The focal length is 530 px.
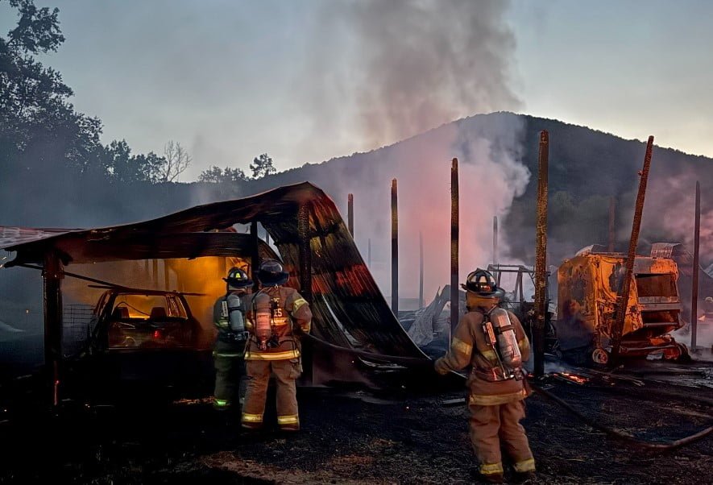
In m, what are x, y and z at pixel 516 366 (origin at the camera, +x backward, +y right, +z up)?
(-4.32, 1.29, -1.00)

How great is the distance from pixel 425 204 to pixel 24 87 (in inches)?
995

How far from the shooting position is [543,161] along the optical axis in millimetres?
9266

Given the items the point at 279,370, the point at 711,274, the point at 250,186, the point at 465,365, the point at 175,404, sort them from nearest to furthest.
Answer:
the point at 465,365
the point at 279,370
the point at 175,404
the point at 711,274
the point at 250,186

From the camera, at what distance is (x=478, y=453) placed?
435cm

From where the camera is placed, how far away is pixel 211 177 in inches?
2564

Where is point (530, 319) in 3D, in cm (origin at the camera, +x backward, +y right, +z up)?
(-1049, 342, -151)

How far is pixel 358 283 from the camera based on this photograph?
809 centimetres

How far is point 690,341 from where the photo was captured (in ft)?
53.6

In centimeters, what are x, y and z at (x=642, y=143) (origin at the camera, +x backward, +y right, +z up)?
(-5306, 2846, 982)

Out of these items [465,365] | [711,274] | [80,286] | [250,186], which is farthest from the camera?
[250,186]

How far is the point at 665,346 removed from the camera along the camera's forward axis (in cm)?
1096

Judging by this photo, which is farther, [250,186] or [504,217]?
[250,186]

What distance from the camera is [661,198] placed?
118ft

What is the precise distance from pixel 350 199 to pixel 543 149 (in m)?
6.24

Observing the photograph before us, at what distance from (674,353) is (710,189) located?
32999mm

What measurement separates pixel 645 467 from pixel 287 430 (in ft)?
11.5

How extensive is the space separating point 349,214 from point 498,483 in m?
10.8

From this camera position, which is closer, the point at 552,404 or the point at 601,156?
the point at 552,404

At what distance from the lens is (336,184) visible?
207 feet

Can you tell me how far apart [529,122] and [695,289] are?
48148mm

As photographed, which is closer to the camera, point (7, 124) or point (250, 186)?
point (7, 124)

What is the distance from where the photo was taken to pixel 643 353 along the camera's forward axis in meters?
10.6
